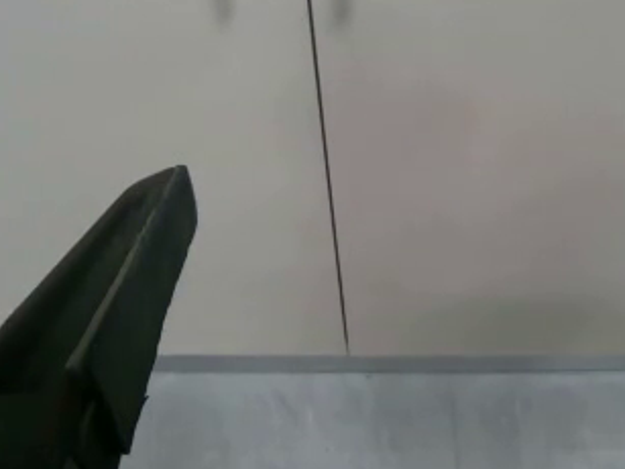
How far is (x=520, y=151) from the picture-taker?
0.50 meters

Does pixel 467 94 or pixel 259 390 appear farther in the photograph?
pixel 259 390

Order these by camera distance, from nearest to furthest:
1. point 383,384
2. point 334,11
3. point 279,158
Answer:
point 334,11 → point 279,158 → point 383,384

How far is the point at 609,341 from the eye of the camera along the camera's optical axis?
67.4 cm

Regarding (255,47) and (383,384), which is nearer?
(255,47)

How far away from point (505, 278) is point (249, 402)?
0.35 metres

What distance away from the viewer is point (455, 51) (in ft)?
1.46

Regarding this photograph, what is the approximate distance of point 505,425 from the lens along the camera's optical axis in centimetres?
74.6

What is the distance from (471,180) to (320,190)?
123mm

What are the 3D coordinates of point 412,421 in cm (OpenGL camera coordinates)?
(11.6, -21.3, -76.0)

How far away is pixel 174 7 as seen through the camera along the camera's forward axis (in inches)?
17.51

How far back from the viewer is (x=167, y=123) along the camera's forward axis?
0.51m

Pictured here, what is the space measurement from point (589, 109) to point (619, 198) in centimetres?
10.1

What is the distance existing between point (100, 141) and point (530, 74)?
1.076ft

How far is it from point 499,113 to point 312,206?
17.5 centimetres

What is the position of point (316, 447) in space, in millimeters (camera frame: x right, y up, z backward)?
(7, -236, -752)

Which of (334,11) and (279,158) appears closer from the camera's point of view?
(334,11)

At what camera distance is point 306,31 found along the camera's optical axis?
445 mm

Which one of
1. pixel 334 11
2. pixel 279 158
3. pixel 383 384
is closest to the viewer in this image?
pixel 334 11

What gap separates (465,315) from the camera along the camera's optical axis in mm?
655

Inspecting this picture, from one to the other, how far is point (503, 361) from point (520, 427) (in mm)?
77

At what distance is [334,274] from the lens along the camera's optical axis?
622 mm

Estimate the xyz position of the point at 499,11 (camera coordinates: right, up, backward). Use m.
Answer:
(0.123, 0.146, -0.420)
